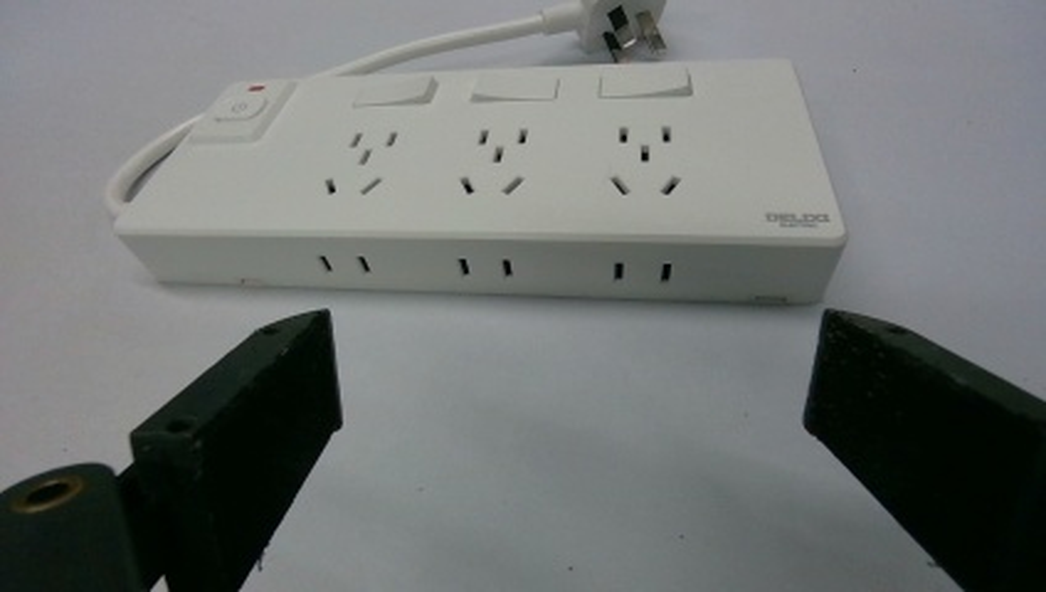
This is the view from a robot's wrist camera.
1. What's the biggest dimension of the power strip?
21.1 cm
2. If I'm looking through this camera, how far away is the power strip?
15.2 cm
